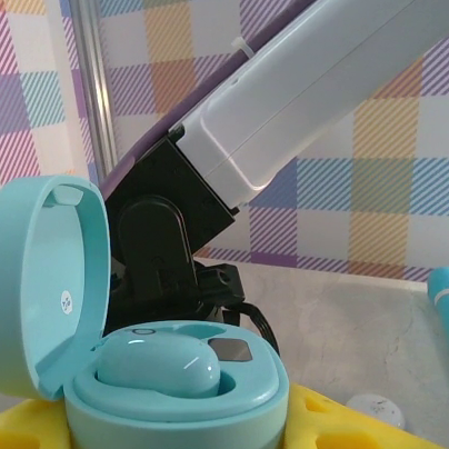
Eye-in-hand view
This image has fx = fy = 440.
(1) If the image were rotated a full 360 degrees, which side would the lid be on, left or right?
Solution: left
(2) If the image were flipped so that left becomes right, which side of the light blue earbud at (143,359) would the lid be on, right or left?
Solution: right
